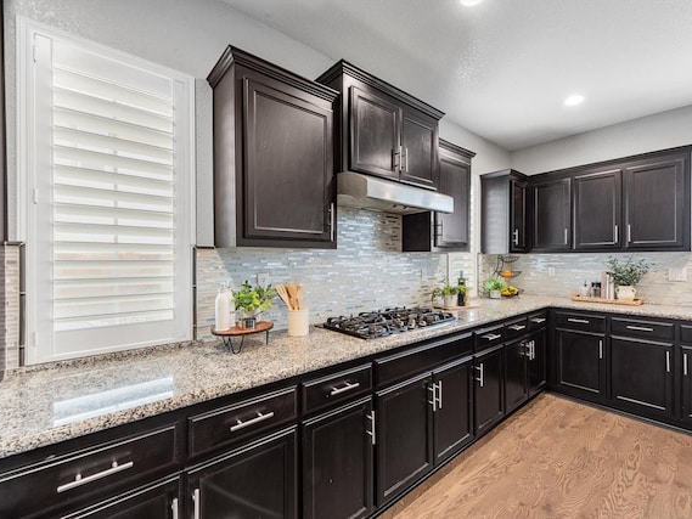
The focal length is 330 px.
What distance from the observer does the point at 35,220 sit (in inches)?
56.5

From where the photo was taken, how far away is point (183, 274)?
1.80 meters

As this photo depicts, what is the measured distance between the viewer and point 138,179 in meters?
1.67

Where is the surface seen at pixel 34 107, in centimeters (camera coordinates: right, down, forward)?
(-132, -65, 144)

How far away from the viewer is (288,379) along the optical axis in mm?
1458

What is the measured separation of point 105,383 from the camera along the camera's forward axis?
4.27ft

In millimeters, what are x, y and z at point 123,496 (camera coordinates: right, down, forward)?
(-698, 745, 1058)

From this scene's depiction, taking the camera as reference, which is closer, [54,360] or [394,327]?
[54,360]

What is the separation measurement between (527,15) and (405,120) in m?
0.90

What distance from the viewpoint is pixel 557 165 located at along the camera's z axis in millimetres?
4030

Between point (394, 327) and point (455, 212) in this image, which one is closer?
point (394, 327)

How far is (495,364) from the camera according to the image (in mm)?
2661

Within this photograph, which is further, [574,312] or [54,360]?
[574,312]

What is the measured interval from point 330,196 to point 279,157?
0.38m

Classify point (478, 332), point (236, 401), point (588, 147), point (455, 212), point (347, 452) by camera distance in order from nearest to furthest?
point (236, 401), point (347, 452), point (478, 332), point (455, 212), point (588, 147)

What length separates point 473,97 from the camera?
120 inches

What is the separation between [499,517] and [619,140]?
385 centimetres

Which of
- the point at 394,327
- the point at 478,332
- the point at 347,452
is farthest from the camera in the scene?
the point at 478,332

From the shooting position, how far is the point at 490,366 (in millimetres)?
2604

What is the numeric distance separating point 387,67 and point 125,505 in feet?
9.48

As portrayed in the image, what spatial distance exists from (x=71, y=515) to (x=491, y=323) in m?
2.59

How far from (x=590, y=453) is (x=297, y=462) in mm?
2253

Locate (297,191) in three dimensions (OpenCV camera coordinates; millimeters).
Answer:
(-271, -381, 1869)
